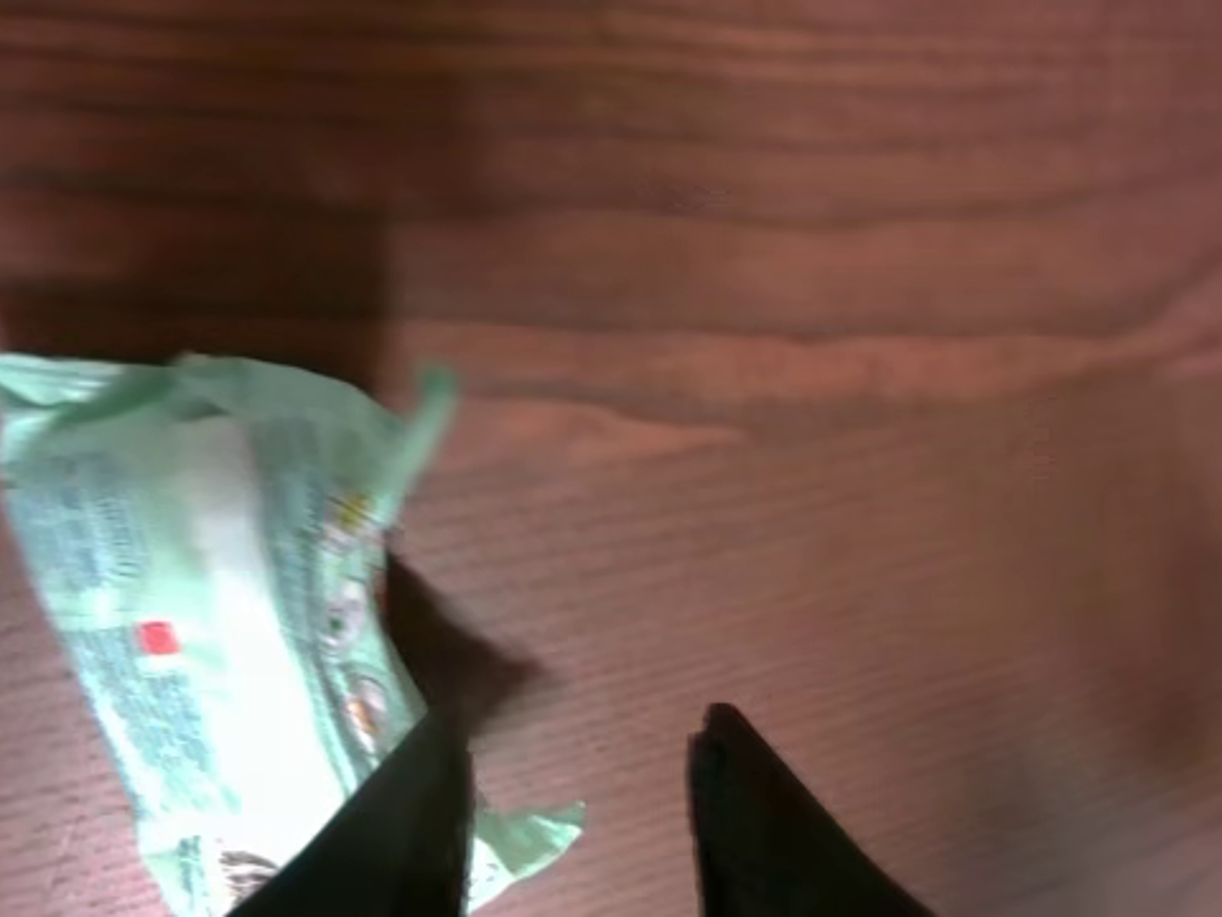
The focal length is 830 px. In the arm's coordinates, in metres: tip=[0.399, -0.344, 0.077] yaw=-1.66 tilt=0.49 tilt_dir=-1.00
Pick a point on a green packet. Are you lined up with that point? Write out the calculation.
Green packet: pixel (207, 472)
Where the gripper would land: (418, 567)
Gap right in the picture ≈ -0.038 m
Gap up in the picture ≈ 0.028 m
Picture right, in the arm's axes = (cos(yaw), sin(yaw)) = (cos(-1.66), sin(-1.66)) = (-0.089, -0.996)
Picture up, in the arm's axes = (-sin(yaw), cos(yaw)) = (0.996, -0.089)
Move = gap right × picture right + gap up × picture up = -0.038 × (-0.089, -0.996) + 0.028 × (0.996, -0.089) = (0.031, 0.035) m
New position = tip + move = (0.399, -0.344) + (0.031, 0.035) = (0.430, -0.309) m
Length of the move = √(0.031² + 0.035²) = 0.047 m
Lined up (within 0.02 m)? 0.047 ≥ 0.02, so no
